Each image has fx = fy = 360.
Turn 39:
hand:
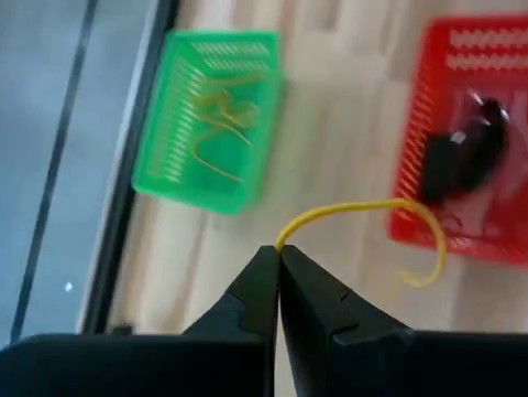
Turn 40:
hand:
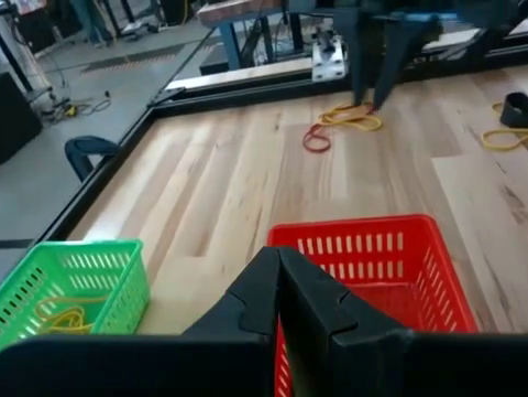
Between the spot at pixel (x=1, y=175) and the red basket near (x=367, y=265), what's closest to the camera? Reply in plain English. For the spot at pixel (x=1, y=175) versus the red basket near (x=367, y=265), closer to the camera is the red basket near (x=367, y=265).
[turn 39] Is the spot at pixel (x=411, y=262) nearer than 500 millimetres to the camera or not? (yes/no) yes
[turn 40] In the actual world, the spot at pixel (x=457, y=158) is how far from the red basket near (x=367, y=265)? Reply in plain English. Measured in 3D, the distance from the spot at pixel (x=457, y=158) to the red basket near (x=367, y=265) is 189 millimetres.
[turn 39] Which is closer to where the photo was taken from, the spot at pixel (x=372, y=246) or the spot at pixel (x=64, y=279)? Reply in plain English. Looking at the spot at pixel (x=372, y=246) and the spot at pixel (x=64, y=279), the camera sits closer to the spot at pixel (x=372, y=246).
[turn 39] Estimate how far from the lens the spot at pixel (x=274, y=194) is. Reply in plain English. The spot at pixel (x=274, y=194) lies at roughly 330 millimetres from the camera.
